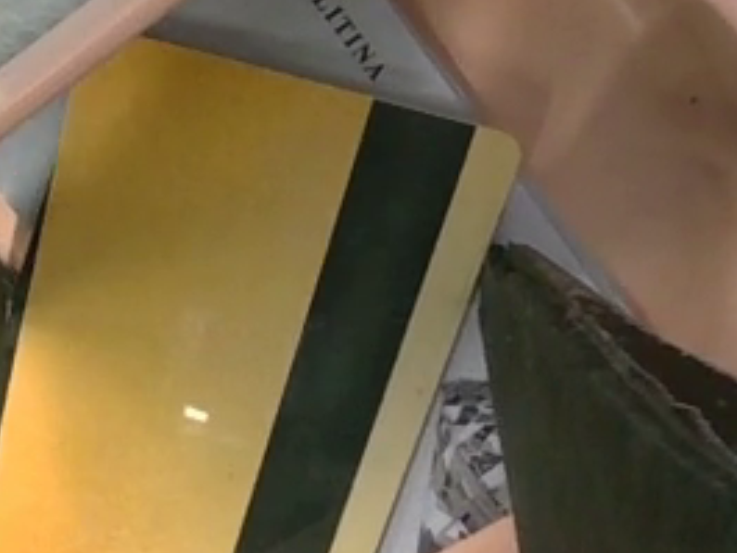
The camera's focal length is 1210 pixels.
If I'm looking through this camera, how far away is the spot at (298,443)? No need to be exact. 16cm
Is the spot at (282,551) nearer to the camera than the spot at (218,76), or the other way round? the spot at (218,76)
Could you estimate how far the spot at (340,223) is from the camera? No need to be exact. 15cm
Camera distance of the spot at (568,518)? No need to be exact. 12cm
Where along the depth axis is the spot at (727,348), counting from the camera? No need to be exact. 17cm
